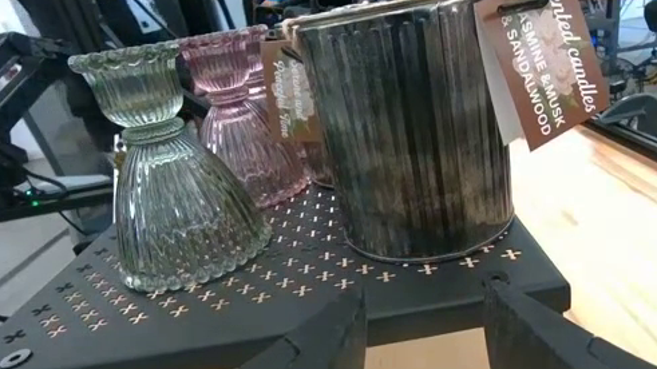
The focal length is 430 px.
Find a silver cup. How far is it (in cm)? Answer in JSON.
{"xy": [412, 130], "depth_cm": 15.0}
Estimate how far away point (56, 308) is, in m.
0.173
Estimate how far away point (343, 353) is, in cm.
7.0
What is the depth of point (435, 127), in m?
0.150
